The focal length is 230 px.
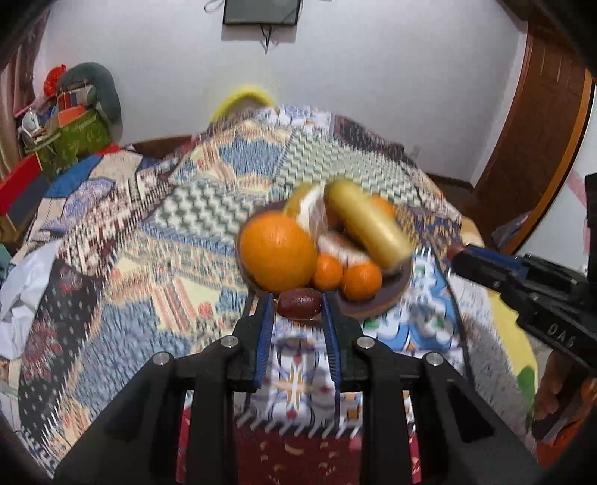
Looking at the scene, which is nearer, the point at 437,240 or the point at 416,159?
the point at 437,240

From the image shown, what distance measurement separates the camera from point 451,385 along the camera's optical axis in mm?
50

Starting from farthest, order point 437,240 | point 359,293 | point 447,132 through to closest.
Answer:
point 447,132 > point 437,240 > point 359,293

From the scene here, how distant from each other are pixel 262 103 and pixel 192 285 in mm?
1298

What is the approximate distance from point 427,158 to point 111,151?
6.862ft

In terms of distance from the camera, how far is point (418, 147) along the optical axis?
4.984 feet

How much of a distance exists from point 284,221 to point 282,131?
363 mm

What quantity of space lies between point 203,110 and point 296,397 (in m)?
1.465

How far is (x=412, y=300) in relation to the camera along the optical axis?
210mm

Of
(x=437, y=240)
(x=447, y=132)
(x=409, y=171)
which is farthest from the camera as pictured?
(x=447, y=132)

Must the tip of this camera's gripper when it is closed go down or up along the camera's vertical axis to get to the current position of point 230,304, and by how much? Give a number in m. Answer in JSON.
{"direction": "down", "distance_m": 0.021}

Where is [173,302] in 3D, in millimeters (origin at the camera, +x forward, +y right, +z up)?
(176, -111, -54)

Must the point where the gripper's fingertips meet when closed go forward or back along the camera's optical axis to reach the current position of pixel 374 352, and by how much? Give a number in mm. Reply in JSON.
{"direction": "back", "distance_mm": 61}

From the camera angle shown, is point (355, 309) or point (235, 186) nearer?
point (355, 309)

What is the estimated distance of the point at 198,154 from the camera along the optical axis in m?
0.356

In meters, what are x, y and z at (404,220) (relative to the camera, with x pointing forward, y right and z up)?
(0.308, 0.152, 0.029)

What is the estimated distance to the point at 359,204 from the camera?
0.703 feet

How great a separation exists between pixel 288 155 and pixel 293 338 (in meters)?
0.346

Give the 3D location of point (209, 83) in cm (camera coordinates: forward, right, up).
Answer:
(102.5, -51.5, 90.4)

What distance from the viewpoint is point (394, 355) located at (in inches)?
2.83

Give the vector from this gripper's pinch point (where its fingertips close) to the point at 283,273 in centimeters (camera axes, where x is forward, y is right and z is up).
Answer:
(3.8, -1.1, 1.0)

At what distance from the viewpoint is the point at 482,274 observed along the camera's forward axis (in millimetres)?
108

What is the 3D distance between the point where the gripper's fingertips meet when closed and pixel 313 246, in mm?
65

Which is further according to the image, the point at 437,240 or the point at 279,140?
the point at 279,140

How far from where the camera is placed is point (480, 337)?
7.02 inches

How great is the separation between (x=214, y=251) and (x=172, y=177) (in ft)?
0.625

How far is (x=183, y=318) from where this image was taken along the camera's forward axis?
17.0 cm
